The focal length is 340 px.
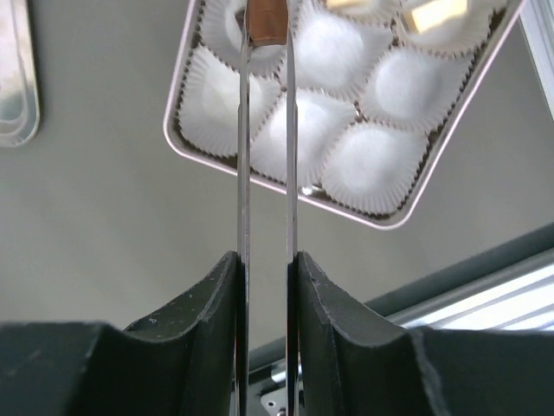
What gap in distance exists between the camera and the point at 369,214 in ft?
0.840

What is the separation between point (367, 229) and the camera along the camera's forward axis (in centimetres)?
30.4

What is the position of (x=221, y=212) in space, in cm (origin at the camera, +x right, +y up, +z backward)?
(-5.0, -0.2, -30.7)

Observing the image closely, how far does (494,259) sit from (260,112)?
0.838 feet

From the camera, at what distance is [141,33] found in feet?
0.856

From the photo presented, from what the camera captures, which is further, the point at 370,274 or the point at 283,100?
the point at 370,274

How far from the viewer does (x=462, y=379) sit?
0.031m

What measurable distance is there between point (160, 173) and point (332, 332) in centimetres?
26.6

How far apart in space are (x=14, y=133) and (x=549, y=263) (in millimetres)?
489

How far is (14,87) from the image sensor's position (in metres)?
0.282

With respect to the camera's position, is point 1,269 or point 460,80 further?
point 1,269

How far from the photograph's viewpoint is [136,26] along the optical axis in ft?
0.851

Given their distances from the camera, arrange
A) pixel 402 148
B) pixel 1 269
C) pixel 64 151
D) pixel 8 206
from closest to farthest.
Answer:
pixel 402 148
pixel 64 151
pixel 8 206
pixel 1 269

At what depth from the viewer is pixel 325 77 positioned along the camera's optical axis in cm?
24.2

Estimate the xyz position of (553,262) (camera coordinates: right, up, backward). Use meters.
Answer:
(0.253, -0.047, -0.306)

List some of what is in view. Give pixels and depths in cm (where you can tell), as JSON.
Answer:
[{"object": "brown chocolate", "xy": [266, 19]}, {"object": "box", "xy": [346, 211], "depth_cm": 25.0}]

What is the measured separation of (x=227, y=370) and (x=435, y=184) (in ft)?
0.827

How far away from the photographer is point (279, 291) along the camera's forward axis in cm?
33.2
